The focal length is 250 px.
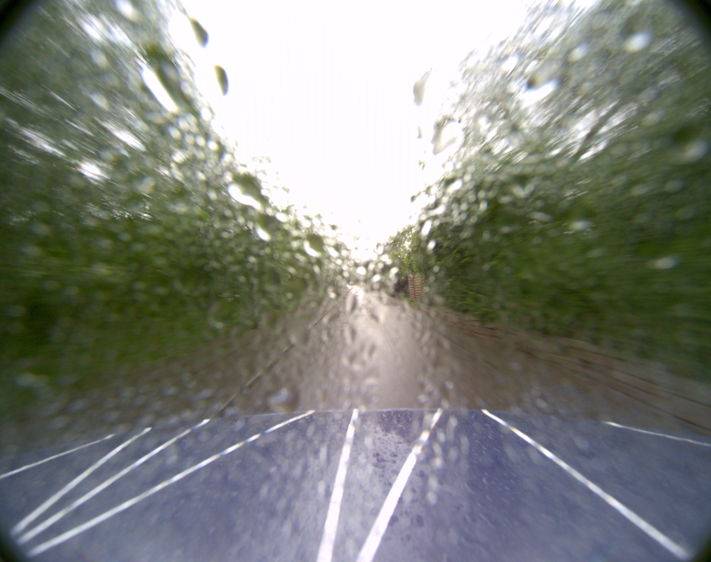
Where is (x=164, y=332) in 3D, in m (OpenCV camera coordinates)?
(-4.00, 1.00, 5.19)

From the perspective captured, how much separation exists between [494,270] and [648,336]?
262cm

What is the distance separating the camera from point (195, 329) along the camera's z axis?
5.47m

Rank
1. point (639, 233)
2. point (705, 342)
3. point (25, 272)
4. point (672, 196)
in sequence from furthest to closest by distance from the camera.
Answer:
point (25, 272), point (639, 233), point (672, 196), point (705, 342)

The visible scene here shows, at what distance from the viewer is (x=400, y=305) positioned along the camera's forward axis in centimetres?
1731

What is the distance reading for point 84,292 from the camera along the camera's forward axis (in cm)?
435

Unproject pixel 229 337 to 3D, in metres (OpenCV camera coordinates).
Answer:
(-3.23, 1.37, 6.34)

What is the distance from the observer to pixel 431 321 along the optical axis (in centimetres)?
1025

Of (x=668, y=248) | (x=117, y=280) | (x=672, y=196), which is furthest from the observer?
(x=117, y=280)

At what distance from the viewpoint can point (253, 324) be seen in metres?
7.79

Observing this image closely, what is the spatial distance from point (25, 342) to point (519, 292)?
773 cm

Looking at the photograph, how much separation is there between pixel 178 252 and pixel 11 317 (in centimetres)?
303

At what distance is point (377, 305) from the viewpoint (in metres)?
17.5

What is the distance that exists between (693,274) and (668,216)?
683 mm

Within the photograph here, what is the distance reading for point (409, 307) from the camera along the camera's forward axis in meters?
15.6

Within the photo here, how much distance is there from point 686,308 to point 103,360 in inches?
293

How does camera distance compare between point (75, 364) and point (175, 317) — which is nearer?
point (75, 364)

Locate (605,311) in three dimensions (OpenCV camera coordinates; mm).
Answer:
(3086, 342, 3096)

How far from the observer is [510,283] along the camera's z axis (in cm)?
505

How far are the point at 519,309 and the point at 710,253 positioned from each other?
2.65 metres

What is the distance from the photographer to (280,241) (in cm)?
1031

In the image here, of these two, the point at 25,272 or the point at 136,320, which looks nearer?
the point at 25,272

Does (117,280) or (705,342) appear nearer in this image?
(705,342)
